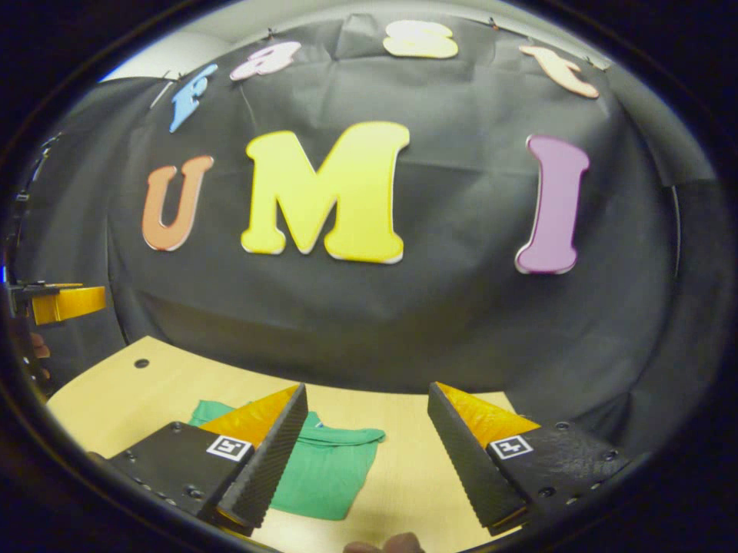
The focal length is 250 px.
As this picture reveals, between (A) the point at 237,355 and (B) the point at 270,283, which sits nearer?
(B) the point at 270,283

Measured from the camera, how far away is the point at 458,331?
45.3 cm

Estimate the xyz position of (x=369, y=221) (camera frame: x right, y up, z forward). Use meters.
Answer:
(0.001, 0.111, 0.428)

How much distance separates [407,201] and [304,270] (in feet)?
0.789

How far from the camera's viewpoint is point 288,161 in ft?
1.422

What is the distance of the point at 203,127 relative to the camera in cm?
44.9

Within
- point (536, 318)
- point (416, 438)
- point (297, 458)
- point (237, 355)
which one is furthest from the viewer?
point (237, 355)

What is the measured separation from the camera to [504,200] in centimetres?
38.1

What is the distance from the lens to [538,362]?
44.2 centimetres

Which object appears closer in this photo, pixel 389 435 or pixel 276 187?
pixel 389 435

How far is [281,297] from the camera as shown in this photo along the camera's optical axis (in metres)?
0.475

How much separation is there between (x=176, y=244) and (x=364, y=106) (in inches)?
23.18

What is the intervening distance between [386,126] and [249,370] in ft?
2.366

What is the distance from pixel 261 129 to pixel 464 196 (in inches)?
18.78

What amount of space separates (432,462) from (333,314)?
1.249ft

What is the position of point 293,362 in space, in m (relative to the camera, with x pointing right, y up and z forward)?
(-0.175, -0.226, 0.517)

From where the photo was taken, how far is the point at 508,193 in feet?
1.237

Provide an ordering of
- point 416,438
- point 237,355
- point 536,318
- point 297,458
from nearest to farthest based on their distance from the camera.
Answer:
point 297,458, point 416,438, point 536,318, point 237,355

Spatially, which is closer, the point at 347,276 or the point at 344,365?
the point at 347,276

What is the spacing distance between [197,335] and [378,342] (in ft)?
1.609

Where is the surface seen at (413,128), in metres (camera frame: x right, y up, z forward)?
(0.088, 0.328, 0.392)

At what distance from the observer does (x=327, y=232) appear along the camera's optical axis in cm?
44.2

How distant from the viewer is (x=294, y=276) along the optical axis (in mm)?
465
